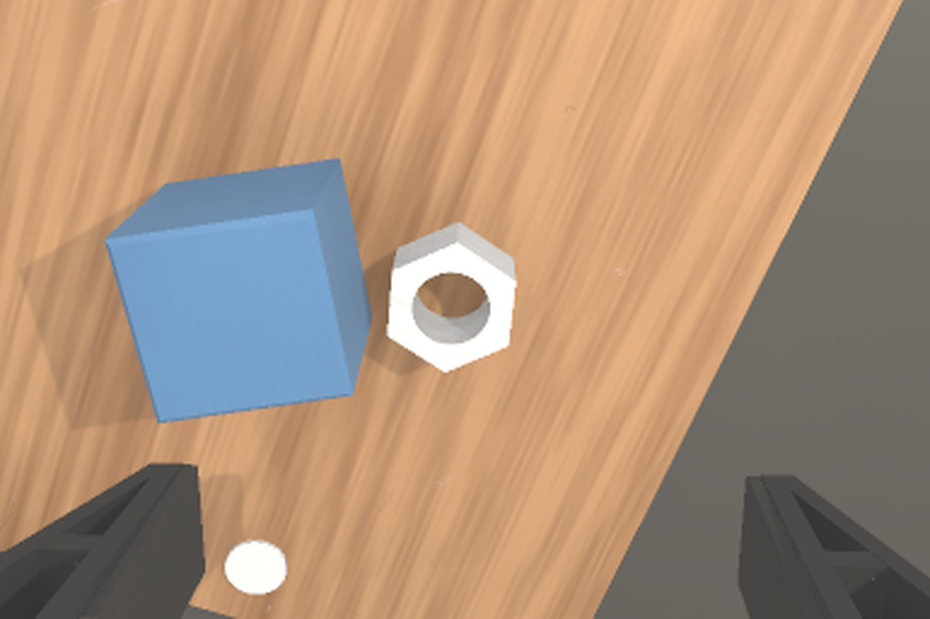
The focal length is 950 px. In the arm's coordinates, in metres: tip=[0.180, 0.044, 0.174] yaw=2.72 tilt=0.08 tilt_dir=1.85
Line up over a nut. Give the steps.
Nut: pixel (452, 332)
Where the gripper would land: (473, 226)
Gap right in the picture: about -0.006 m
Gap up in the picture: about -0.028 m
Picture right, in the arm's axes = (cos(yaw), sin(yaw)) = (cos(2.72), sin(2.72)) = (-0.912, 0.409)
Picture up, in the arm's axes = (-sin(yaw), cos(yaw)) = (-0.409, -0.912)
Move = gap right * picture right + gap up * picture up = -0.006 * (-0.912, 0.409) + (-0.028) * (-0.409, -0.912) = (0.017, 0.023) m
New position = tip + move = (0.180, 0.044) + (0.017, 0.023) = (0.197, 0.067) m
Distance to move = sqrt(0.017^2 + 0.023^2) = 0.029 m
Already lined up (within 0.02 m)? 0.029 >= 0.02, so no
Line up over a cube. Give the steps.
Cube: pixel (245, 291)
Where the gripper would land: (473, 226)
Gap right in the picture: about -0.051 m
Gap up in the picture: about 0.000 m
Picture right, in the arm's axes = (cos(yaw), sin(yaw)) = (cos(2.72), sin(2.72)) = (-0.912, 0.409)
Picture up, in the arm's axes = (-sin(yaw), cos(yaw)) = (-0.409, -0.912)
Move = gap right * picture right + gap up * picture up = -0.051 * (-0.912, 0.409) + 0.000 * (-0.409, -0.912) = (0.047, -0.021) m
New position = tip + move = (0.180, 0.044) + (0.047, -0.021) = (0.227, 0.023) m
Distance to move = sqrt(0.047^2 + (-0.021)^2) = 0.051 m
Already lined up (within 0.02 m)? 0.051 >= 0.02, so no
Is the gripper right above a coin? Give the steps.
Coin: pixel (257, 567)
Where the gripper would land: (473, 226)
Gap right in the picture: about -0.066 m
Gap up in the picture: about -0.110 m
Picture right, in the arm's axes = (cos(yaw), sin(yaw)) = (cos(2.72), sin(2.72)) = (-0.912, 0.409)
Picture up, in the arm's axes = (-sin(yaw), cos(yaw)) = (-0.409, -0.912)
Move = gap right * picture right + gap up * picture up = -0.066 * (-0.912, 0.409) + (-0.110) * (-0.409, -0.912) = (0.105, 0.073) m
New position = tip + move = (0.180, 0.044) + (0.105, 0.073) = (0.285, 0.117) m
Distance to move = sqrt(0.105^2 + 0.073^2) = 0.128 m
Lined up (within 0.02 m)? 0.128 >= 0.02, so no
